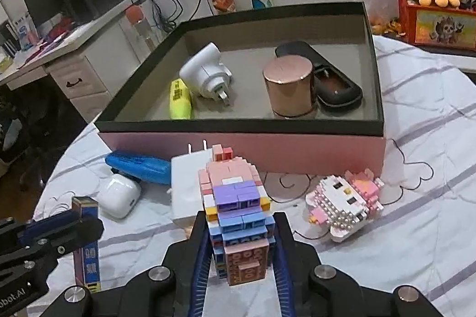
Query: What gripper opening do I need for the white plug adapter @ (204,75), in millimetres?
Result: roughly 51 millimetres
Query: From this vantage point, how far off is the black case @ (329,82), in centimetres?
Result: roughly 27.8 centimetres
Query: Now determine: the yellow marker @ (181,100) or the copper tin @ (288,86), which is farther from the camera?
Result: the yellow marker
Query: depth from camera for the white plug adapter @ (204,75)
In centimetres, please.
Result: roughly 30.5 centimetres
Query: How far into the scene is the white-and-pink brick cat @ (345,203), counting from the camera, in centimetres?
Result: roughly 17.7 centimetres
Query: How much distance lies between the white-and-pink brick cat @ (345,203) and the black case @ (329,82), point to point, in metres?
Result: roughly 0.149 metres
